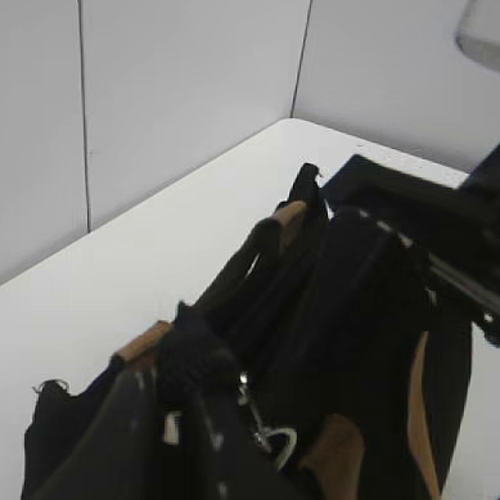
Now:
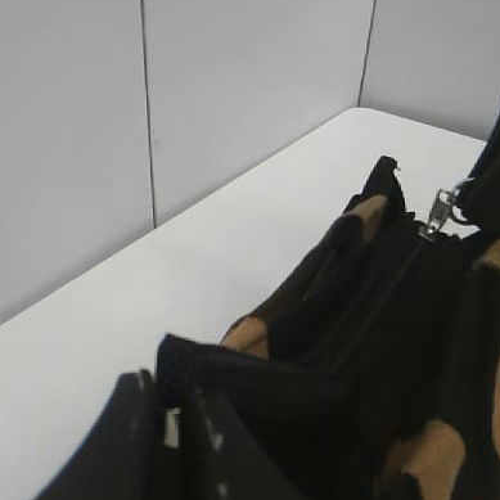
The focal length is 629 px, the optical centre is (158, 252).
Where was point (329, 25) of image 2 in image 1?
[263, 35]
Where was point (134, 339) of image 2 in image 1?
[64, 344]
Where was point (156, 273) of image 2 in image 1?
[89, 277]
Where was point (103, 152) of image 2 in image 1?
[36, 152]
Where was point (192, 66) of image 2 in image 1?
[128, 68]
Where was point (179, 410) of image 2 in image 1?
on the gripper
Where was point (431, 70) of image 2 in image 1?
[358, 83]
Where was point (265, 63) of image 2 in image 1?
[201, 70]
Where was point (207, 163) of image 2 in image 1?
[143, 167]
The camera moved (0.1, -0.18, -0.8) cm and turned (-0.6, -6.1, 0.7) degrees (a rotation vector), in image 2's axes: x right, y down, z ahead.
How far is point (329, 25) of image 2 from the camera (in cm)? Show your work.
Match in image 1: (263, 35)
Lens distortion: small
With the camera's turn undone = (263, 35) rotated by (0.6, 6.1, -0.7) degrees = (331, 21)
Shift in y = 21 - 25 = -4 px, too small to triangulate
Estimated depth ≈ 74.0 cm
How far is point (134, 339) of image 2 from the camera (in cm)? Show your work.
Match in image 1: (64, 344)
Lens distortion: small
With the camera's turn undone = (64, 344) rotated by (0.6, 6.1, -0.7) degrees = (133, 337)
Shift in y = 337 - 339 = -2 px, too small to triangulate
Estimated depth ≈ 50.6 cm
